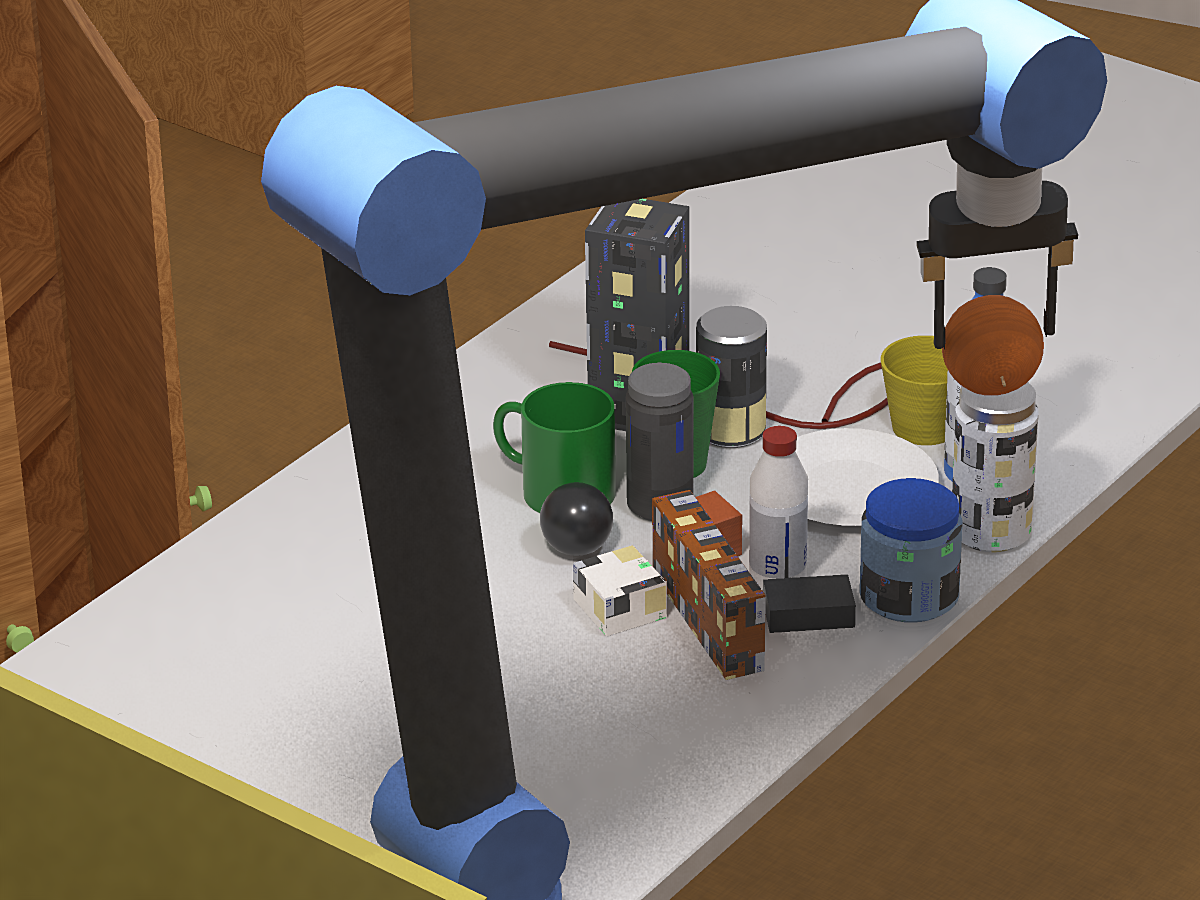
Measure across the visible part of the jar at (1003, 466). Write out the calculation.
Physical size ≈ 7.3 cm
Edges: (953, 464), (1035, 468)
Apparent size = sqrt((1035 - 953)^2 + (468 - 464)^2) = 82 px
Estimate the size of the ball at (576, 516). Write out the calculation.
Physical size ≈ 6.6 cm
Edges: (576, 482), (576, 555)
Apparent size = 555 - 482 = 73 px
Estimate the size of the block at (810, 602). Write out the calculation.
Physical size ≈ 7.9 cm
Edges: (765, 606), (854, 600)
Apparent size = sqrt((854 - 765)^2 + (606 - 600)^2) = 89 px
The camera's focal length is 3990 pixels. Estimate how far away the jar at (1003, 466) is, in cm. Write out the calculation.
Distance = focal length * physical size / apparent size = 3990 * 7.3 / 82 = 355.2 cm
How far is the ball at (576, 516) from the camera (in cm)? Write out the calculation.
Distance = focal length * physical size / apparent size = 3990 * 6.6 / 73 = 360.7 cm
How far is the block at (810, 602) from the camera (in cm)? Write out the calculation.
Distance = focal length * physical size / apparent size = 3990 * 7.9 / 89 = 354.2 cm
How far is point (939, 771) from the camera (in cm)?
454.7
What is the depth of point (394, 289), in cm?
275.3
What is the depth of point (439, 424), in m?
2.862
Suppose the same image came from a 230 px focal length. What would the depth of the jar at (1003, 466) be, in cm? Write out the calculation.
Distance = focal length * physical size / apparent size = 230 * 7.3 / 82 = 20.5 cm
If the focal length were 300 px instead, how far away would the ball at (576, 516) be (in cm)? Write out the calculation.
Distance = focal length * physical size / apparent size = 300 * 6.6 / 73 = 27.1 cm
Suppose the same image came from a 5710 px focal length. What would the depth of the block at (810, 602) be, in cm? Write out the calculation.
Distance = focal length * physical size / apparent size = 5710 * 7.9 / 89 = 506.8 cm
